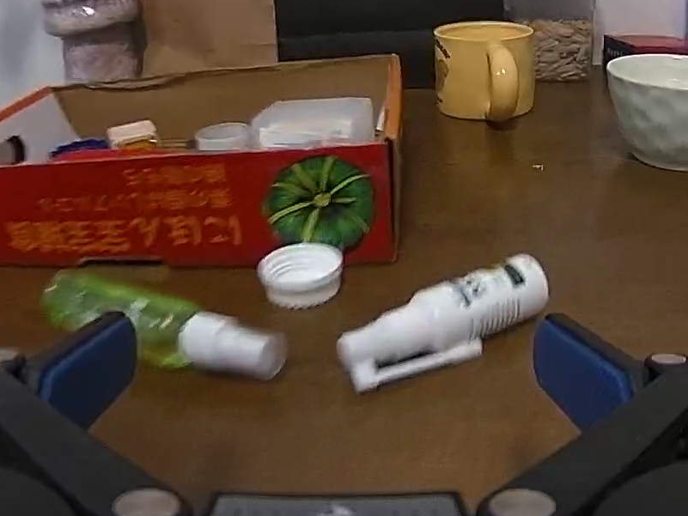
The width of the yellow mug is 8.9 cm.
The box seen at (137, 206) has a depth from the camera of 34.0 cm.
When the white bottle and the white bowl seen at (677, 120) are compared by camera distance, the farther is the white bowl.
